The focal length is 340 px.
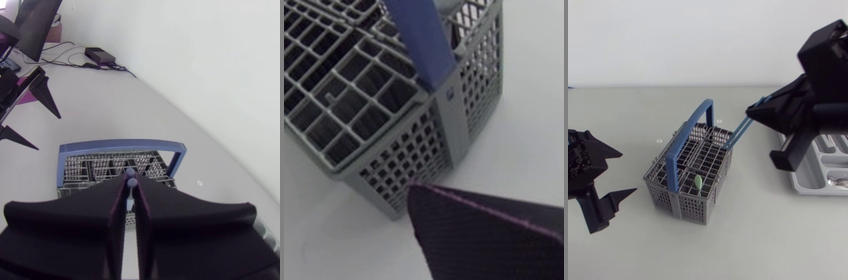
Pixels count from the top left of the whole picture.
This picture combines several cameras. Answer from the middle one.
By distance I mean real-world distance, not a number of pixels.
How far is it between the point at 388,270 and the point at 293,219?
98mm

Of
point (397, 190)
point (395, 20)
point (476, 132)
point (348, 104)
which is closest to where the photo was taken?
point (395, 20)

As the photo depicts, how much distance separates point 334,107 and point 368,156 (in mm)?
33

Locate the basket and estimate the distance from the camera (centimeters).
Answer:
[356,83], 17.6 centimeters

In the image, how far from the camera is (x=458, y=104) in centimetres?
20.0

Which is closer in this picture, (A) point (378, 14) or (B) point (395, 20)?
(B) point (395, 20)

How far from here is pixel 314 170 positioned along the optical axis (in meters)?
0.297

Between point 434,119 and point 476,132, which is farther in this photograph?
point 476,132

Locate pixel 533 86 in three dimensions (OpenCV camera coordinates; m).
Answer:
(0.100, -0.044, 0.292)

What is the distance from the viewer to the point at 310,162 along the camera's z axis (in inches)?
11.82

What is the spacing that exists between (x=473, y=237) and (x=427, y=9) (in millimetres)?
94

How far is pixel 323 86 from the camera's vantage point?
0.590 feet

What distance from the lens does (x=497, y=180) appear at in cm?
26.5

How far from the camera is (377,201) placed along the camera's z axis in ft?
0.688

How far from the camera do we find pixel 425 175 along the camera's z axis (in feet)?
0.811

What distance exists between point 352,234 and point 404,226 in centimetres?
4.3

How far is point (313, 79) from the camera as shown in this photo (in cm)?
18.9

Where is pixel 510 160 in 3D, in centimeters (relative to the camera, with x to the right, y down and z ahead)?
(7.1, 1.8, 26.9)
